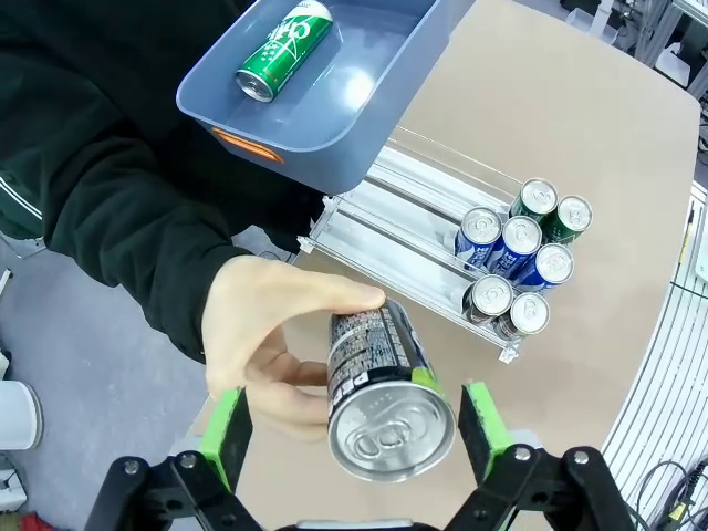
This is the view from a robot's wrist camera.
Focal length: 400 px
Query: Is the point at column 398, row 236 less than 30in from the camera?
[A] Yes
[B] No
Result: A
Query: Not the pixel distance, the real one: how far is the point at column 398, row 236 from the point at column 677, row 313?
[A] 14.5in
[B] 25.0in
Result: B
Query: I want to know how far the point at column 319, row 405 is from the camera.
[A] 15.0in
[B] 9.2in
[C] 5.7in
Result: B
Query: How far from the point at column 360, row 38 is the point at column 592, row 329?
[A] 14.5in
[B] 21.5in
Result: B
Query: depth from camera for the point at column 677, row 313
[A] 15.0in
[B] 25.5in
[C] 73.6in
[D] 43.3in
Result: B
